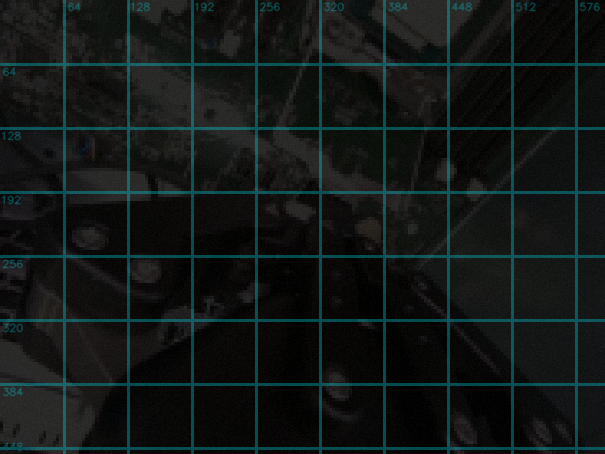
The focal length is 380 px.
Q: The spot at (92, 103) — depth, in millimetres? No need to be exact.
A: 177
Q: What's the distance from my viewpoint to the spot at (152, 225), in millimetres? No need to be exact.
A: 81
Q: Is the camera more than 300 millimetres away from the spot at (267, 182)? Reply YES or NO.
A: NO
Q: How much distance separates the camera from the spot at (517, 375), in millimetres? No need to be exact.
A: 95
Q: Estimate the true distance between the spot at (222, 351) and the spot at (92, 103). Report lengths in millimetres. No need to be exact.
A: 162
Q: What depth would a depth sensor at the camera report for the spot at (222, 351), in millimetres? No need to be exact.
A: 65
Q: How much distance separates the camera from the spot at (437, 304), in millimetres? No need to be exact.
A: 112
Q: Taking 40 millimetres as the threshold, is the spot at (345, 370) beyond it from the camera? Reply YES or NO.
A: YES
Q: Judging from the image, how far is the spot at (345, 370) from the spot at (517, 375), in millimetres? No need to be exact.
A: 57
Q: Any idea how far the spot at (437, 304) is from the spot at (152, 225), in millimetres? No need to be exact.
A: 83
